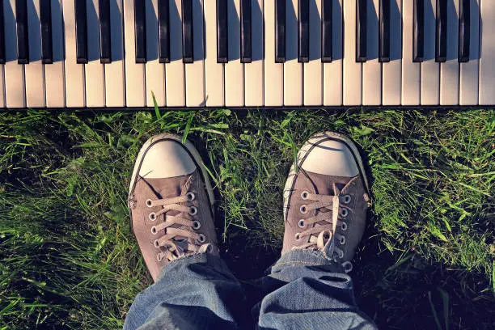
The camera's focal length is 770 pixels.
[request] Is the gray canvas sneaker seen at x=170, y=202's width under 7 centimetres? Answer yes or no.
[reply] no
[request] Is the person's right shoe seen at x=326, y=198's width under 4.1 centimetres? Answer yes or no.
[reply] no
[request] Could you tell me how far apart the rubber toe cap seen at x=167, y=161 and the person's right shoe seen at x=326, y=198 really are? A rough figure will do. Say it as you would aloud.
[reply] twenty centimetres
